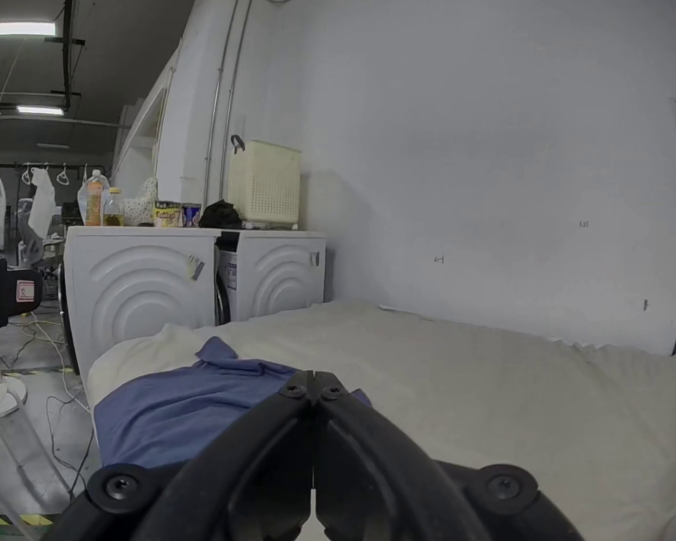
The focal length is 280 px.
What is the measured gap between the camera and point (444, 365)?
2.265 feet

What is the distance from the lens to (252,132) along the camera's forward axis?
6.376ft

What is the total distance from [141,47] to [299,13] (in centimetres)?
368.7

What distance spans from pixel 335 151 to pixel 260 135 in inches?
32.60

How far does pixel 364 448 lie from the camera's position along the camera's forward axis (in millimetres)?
65

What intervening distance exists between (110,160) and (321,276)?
23.397 feet

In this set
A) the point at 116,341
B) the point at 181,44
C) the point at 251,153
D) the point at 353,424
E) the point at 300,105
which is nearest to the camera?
the point at 353,424

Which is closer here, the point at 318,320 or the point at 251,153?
the point at 318,320

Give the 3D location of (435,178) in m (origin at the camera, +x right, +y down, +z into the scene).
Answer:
(0.467, -0.426, 1.214)

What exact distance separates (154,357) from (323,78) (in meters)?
1.882

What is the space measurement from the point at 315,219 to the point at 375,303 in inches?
27.68

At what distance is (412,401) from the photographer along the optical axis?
20.60 inches

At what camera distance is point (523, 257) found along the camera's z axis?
0.986 m

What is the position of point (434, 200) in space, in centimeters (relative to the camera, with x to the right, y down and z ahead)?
(46.0, -32.2, 122.7)

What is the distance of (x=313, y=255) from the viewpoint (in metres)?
1.423

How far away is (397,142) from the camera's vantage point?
1.317 m

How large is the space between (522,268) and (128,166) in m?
5.661

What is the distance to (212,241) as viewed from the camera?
96.5 cm

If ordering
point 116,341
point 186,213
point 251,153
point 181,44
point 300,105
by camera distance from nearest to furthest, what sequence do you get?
point 116,341 → point 186,213 → point 251,153 → point 300,105 → point 181,44

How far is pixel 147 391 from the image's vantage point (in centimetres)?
44.3

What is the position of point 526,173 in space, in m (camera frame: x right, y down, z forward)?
(0.797, -0.387, 0.943)

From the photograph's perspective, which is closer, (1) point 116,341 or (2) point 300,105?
(1) point 116,341

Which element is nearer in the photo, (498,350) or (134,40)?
(498,350)
